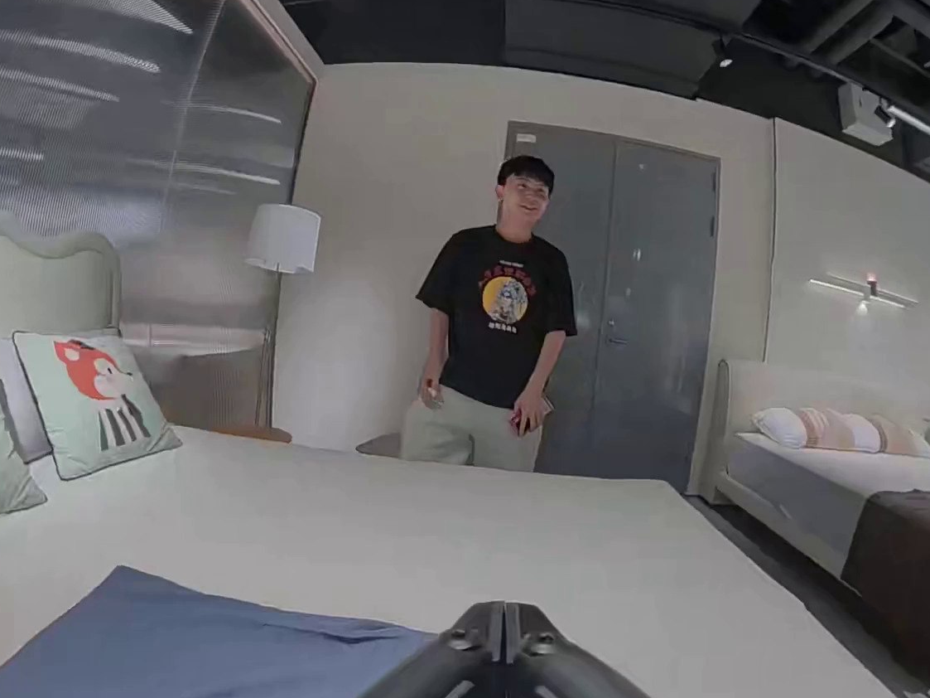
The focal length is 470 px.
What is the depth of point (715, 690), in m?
0.452
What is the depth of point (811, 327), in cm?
289.4
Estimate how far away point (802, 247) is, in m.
2.829
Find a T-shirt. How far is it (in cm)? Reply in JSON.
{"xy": [503, 292], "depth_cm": 154.0}
